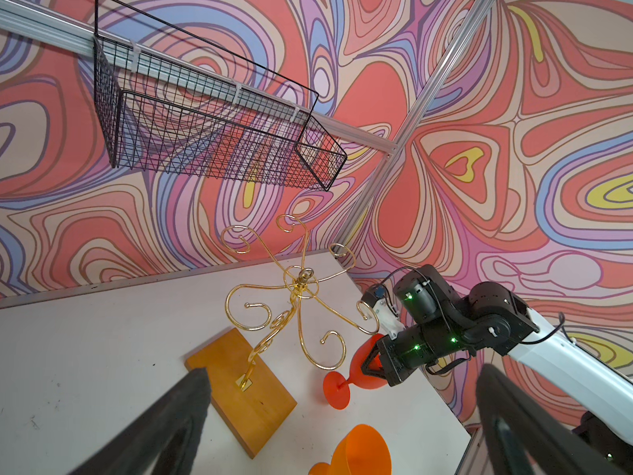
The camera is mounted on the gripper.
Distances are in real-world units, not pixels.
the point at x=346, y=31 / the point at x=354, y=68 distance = 8.1 cm
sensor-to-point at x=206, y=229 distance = 70.6 cm
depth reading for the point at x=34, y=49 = 36.7 cm
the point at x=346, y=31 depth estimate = 57.1 cm
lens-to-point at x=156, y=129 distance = 49.9 cm
